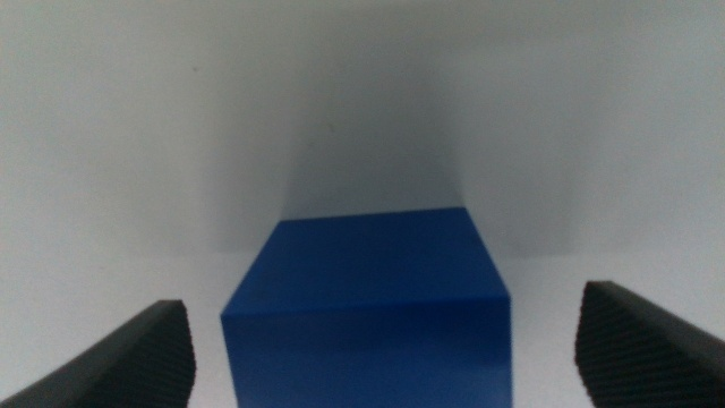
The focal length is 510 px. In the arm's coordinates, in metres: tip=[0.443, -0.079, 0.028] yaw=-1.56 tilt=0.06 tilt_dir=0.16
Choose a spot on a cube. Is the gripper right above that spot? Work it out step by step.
Cube: at (368, 308)
Where the gripper would land: (379, 337)
Error right in the image ≈ -0.003 m
Error up in the image ≈ 0.011 m
Image right, in the arm's axes = (cos(yaw), sin(yaw)) = (cos(-1.56), sin(-1.56)) = (0.011, -1.000)
Image up, in the arm's axes = (-sin(yaw), cos(yaw)) = (1.000, 0.011)
Move = error right × image right + error up × image up = -0.003 × (0.011, -1.000) + 0.011 × (1.000, 0.011) = (0.011, 0.003) m
New position = tip + move = (0.443, -0.079) + (0.011, 0.003) = (0.454, -0.076) m
Distance to move = √(0.011² + 0.003²) = 0.011 m
Lined up (within 0.02 m)? 0.011 < 0.02, so yes
